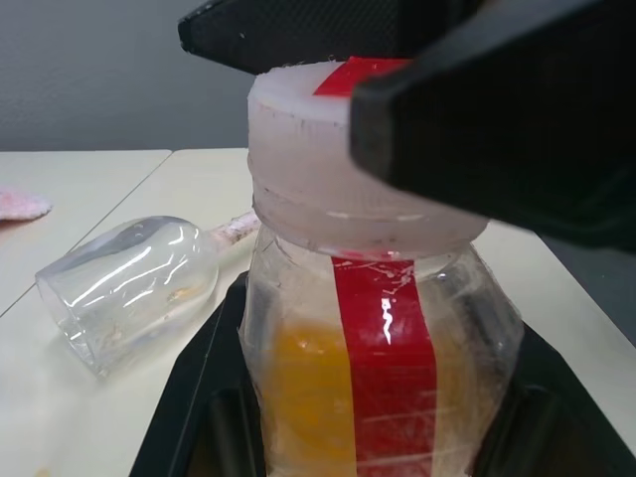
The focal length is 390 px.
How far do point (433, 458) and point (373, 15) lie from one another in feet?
0.25

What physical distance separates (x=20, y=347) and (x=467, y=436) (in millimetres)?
261

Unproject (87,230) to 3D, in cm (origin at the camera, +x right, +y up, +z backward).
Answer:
(-20.8, 0.9, -35.1)

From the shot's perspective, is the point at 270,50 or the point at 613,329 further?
the point at 613,329

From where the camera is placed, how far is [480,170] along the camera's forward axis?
0.05 metres

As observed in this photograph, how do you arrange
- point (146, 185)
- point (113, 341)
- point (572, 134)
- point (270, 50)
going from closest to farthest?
point (572, 134) → point (270, 50) → point (113, 341) → point (146, 185)

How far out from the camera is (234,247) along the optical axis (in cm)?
30.8

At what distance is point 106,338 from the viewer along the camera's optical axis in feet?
0.65

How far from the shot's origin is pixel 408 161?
0.186 ft

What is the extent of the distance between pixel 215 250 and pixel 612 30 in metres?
0.23

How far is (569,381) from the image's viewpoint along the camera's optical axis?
0.201 feet

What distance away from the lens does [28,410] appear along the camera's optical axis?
19.0 cm

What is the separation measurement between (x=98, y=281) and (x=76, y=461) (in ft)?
0.27

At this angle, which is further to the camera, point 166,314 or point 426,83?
point 166,314

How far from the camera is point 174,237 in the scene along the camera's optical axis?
229 millimetres

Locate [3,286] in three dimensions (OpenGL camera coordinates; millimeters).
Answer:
(-228, -34, -279)

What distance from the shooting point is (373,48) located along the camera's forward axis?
7.2 centimetres
